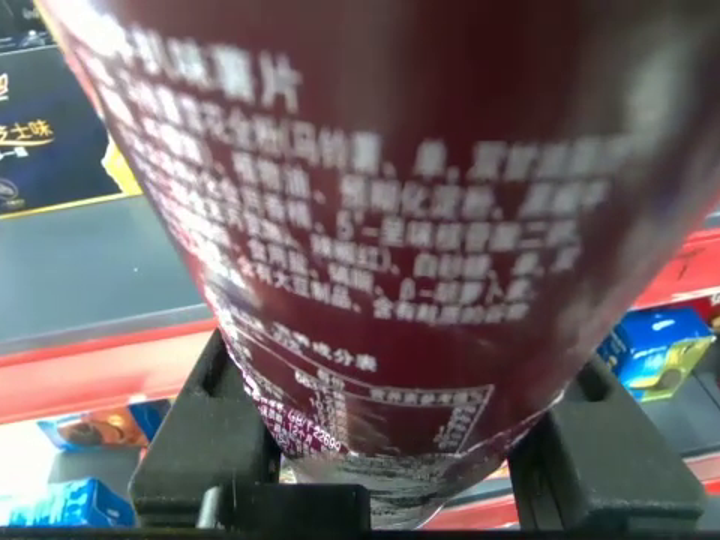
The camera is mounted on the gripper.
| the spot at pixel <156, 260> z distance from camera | 27.9 centimetres. |
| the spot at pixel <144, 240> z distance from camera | 29.0 centimetres. |
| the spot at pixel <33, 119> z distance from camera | 28.7 centimetres. |
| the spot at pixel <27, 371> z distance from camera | 24.5 centimetres. |
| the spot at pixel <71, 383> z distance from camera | 25.3 centimetres. |
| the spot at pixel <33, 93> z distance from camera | 27.8 centimetres. |
